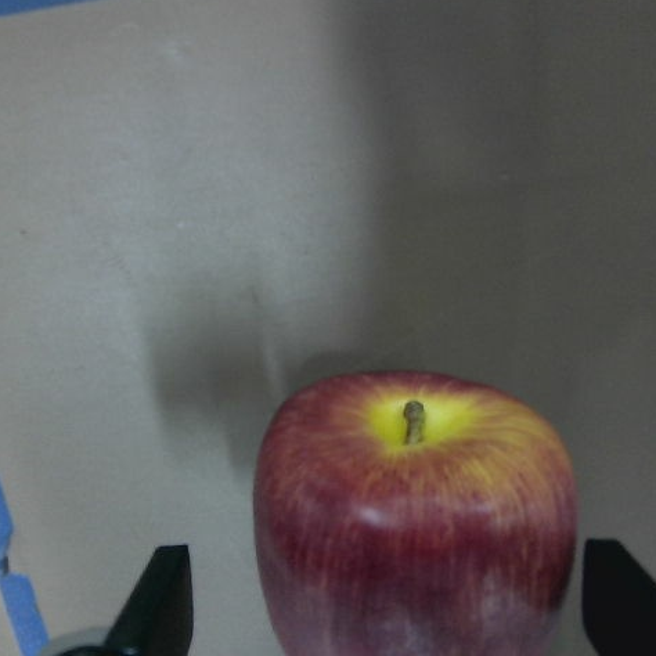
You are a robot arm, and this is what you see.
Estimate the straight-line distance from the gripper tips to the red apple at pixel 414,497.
Around 4.5 centimetres to the red apple at pixel 414,497.
